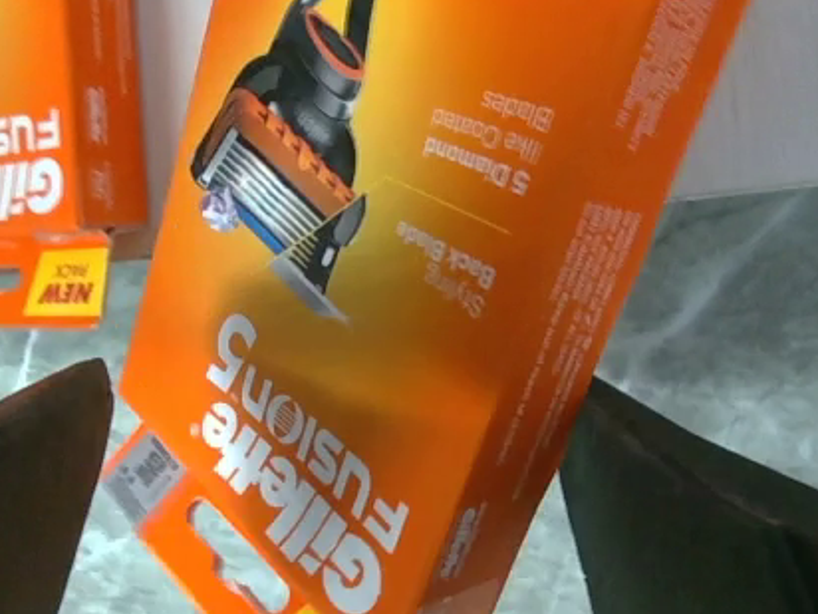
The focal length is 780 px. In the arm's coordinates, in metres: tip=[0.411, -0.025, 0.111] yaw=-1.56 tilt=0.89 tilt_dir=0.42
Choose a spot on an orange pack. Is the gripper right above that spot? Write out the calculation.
Orange pack: at (463, 54)
Going straight down, the gripper lands at: (325, 384)
Offset right in the picture ≈ 0.033 m
Offset up in the picture ≈ 0.056 m
Picture right, in the arm's axes = (cos(yaw), sin(yaw)) = (cos(-1.56), sin(-1.56)) = (0.011, -1.000)
Picture up, in the arm's axes = (-sin(yaw), cos(yaw)) = (1.000, 0.011)
Move = offset right × picture right + offset up × picture up = 0.033 × (0.011, -1.000) + 0.056 × (1.000, 0.011) = (0.056, -0.032) m
Goal = tip + move = (0.411, -0.025) + (0.056, -0.032) = (0.467, -0.057) m
Distance to move = √(0.056² + (-0.032)²) = 0.064 m
Lined up (within 0.02 m)? 0.064 ≥ 0.02, so no
